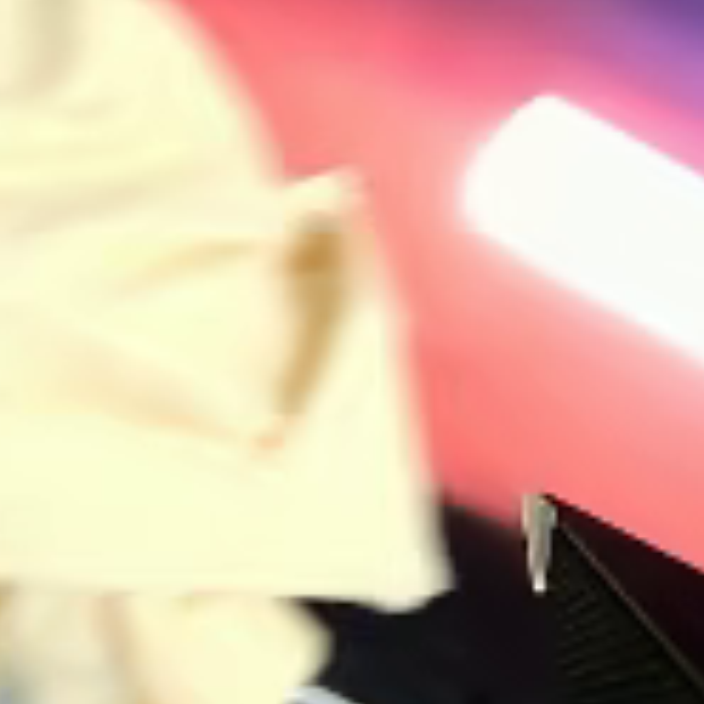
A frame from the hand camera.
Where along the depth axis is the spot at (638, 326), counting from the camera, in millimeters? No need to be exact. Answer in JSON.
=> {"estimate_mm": 424}
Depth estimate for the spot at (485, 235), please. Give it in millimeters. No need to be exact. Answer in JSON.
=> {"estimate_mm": 416}
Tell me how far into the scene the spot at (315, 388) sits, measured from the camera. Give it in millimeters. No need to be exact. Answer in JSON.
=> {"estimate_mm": 409}
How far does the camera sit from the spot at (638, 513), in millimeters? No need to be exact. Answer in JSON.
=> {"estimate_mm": 428}
